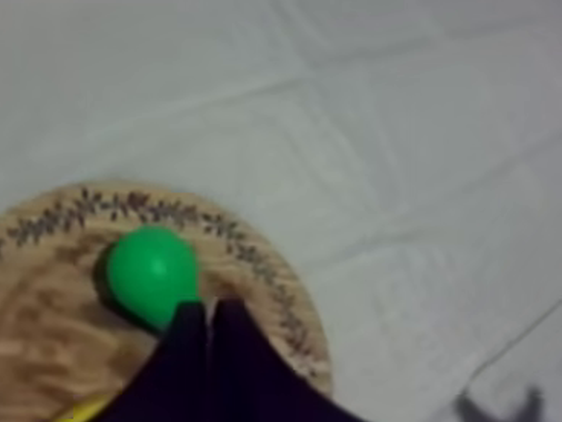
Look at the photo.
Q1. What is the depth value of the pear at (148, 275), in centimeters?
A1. 40.6 centimeters or so.

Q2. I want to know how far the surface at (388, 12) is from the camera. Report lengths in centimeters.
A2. It's about 70.5 centimeters away.

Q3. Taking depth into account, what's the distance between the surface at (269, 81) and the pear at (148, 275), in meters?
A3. Best guess: 0.265 meters.

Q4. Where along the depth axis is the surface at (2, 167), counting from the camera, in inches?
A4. It's about 17.6 inches away.

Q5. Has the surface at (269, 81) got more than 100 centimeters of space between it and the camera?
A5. No.

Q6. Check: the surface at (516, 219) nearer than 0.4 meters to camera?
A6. No.

